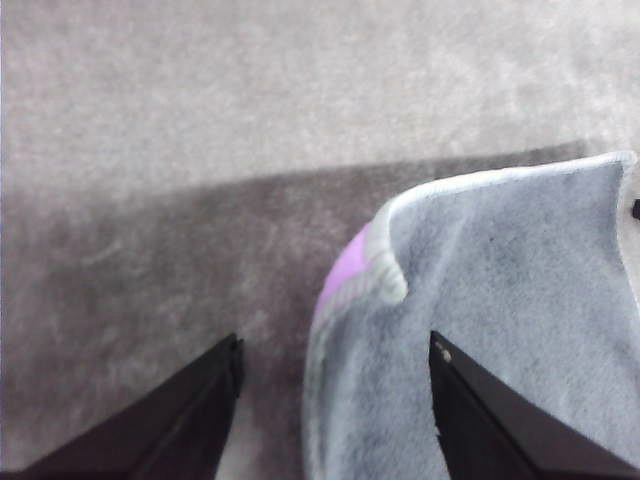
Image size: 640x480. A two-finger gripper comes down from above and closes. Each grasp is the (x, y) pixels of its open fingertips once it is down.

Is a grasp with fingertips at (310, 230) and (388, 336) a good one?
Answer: Yes

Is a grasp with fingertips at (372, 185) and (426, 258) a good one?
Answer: No

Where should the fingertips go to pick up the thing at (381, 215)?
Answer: [[315, 179], [418, 335]]

